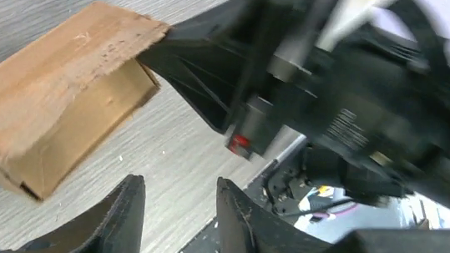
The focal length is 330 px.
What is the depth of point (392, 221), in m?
0.691
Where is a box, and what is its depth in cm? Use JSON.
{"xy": [32, 115], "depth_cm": 14.7}
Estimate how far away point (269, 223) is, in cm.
9.0
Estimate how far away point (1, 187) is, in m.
0.261
